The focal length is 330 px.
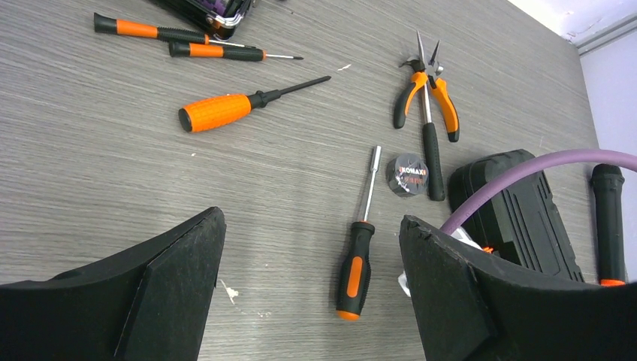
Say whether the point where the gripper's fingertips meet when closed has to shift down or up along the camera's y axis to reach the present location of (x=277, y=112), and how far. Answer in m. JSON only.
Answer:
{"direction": "up", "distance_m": 0.092}

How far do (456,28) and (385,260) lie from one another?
43.1 cm

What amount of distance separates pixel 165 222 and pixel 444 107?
39.1 cm

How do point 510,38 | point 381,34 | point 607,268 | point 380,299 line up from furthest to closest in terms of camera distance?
point 510,38 → point 607,268 → point 381,34 → point 380,299

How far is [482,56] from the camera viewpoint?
1.884ft

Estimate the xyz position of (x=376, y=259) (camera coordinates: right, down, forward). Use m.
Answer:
(0.065, 0.087, 0.362)

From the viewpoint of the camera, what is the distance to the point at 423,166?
1.329 ft

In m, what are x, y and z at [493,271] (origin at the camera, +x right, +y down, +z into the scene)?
(0.044, 0.022, 0.080)

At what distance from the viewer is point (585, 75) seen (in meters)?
0.815

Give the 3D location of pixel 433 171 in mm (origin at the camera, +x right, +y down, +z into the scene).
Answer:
(150, -13, 426)

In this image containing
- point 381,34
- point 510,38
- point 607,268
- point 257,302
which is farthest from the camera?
point 510,38

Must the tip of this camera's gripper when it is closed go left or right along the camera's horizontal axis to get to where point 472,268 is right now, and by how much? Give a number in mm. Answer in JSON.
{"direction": "right", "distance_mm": 43}

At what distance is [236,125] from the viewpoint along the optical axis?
0.320 meters

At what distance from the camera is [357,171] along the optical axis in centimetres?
37.7

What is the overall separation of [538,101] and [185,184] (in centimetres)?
66.8

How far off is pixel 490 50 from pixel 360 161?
399 mm

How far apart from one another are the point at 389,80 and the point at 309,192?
208mm

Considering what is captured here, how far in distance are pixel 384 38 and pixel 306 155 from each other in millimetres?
230

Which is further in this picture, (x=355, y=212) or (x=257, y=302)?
(x=355, y=212)

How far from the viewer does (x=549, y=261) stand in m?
0.403

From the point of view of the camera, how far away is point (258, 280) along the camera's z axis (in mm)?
295

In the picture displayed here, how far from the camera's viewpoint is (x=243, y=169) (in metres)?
0.313

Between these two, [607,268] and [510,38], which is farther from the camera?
[510,38]

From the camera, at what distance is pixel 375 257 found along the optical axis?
36.2 cm

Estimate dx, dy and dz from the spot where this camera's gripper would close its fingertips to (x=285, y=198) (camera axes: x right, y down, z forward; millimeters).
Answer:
(-30, -2, 178)

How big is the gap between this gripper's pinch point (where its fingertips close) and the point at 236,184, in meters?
0.174

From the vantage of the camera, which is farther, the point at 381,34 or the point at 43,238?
the point at 381,34
